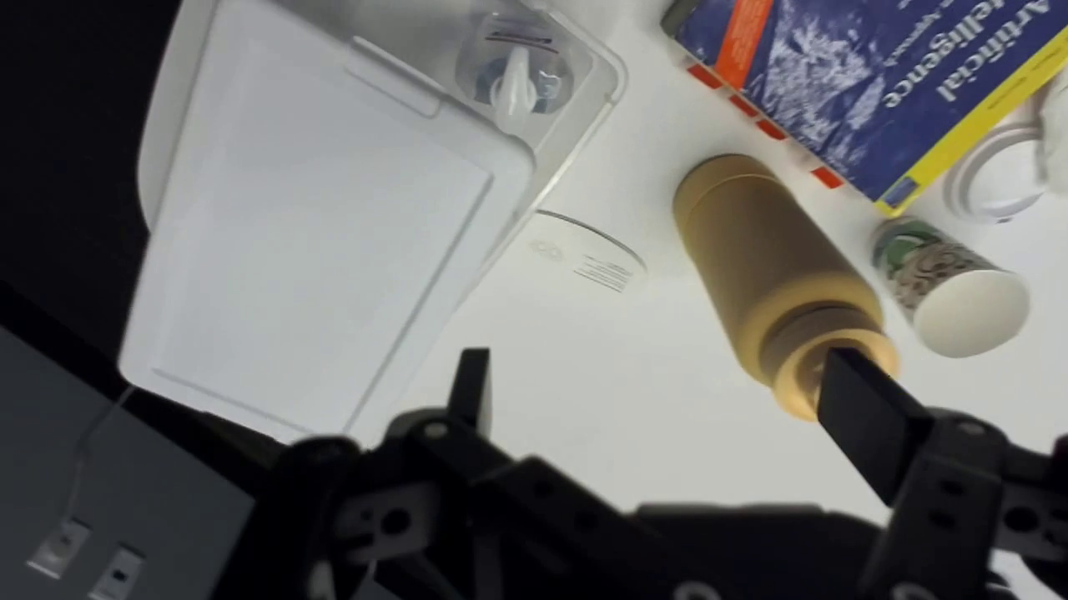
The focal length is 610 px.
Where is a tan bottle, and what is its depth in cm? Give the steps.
Position in the image: (776, 267)
Endpoints: (716, 315), (835, 247)
Apparent span = sqrt((835 - 716)^2 + (315 - 247)^2) = 137 px
Physical span ≈ 8.4 cm
Distance from the camera = focal length * physical span / apparent span = 610 * 8.4 / 137 = 37.4 cm
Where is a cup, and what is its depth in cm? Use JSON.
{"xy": [950, 287], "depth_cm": 47.1}
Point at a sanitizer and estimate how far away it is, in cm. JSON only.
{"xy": [516, 87], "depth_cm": 33.3}
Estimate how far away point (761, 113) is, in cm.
45.6
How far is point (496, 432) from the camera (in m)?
0.714
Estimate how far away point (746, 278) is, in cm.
39.0
